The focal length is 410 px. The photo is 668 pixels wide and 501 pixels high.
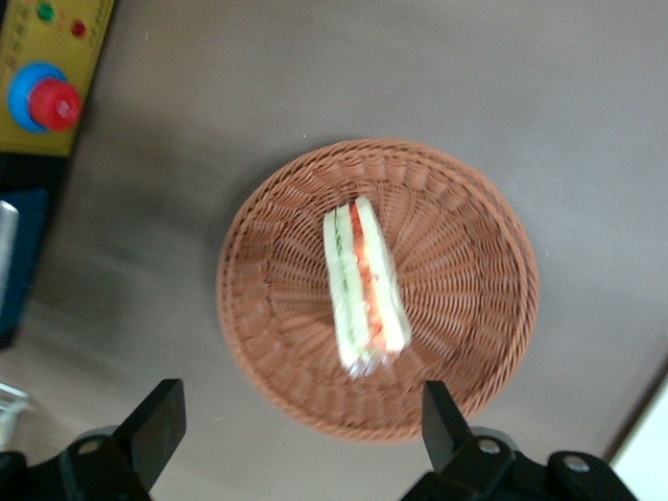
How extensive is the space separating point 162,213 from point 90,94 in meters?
0.138

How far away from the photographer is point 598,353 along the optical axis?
41.9 cm

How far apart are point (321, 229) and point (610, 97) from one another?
0.290m

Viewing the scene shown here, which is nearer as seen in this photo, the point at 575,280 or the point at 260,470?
the point at 575,280

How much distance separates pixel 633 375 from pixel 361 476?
1.044 ft

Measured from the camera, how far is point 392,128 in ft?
1.278

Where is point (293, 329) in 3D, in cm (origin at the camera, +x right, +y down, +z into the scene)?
(-4.6, 7.8, 43.2)

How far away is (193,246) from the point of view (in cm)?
43.7

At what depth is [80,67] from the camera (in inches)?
14.73

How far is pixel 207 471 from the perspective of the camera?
502mm

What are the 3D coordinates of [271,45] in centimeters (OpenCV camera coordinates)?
(-6.2, -20.0, 38.3)

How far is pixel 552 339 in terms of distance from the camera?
0.420 meters

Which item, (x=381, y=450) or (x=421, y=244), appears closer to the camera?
(x=421, y=244)

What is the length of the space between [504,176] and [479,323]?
146 millimetres

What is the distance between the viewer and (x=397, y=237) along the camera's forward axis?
1.292 feet

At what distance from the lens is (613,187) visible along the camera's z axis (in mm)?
381

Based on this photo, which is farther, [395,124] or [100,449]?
[395,124]
